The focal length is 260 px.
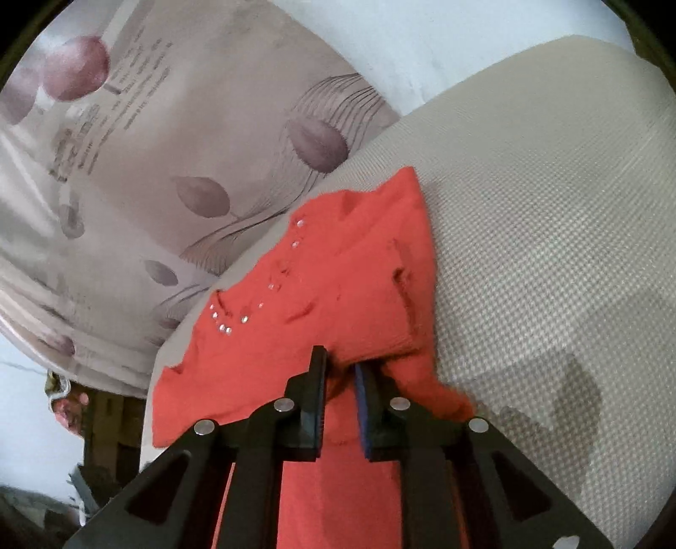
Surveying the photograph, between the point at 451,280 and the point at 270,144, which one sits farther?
the point at 270,144

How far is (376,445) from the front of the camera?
0.217 feet

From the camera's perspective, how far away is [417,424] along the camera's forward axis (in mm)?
69

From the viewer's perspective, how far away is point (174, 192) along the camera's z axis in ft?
0.896

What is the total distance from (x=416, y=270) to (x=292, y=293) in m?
0.109

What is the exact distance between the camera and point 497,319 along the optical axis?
11.1 cm

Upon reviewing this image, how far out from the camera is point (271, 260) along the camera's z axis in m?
0.277

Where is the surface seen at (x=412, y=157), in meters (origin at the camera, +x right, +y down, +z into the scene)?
(0.069, -0.118, 0.214)

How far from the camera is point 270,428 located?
6.8cm

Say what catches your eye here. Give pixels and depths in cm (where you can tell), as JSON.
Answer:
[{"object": "cushion", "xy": [549, 254], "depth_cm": 10.1}, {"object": "curtain", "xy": [169, 148], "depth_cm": 23.1}, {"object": "red sweater", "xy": [317, 317], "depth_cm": 17.7}, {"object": "studs", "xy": [244, 319]}]

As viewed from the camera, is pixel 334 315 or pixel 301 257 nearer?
pixel 334 315

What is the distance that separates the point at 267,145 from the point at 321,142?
6.4cm

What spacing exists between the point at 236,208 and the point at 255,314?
163 mm

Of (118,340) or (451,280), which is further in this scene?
(118,340)

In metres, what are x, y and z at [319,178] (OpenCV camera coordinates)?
(-0.023, -0.137, 0.315)

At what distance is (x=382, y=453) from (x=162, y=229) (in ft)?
1.263

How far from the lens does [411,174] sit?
0.182 m

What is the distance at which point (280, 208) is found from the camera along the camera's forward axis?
0.338 m
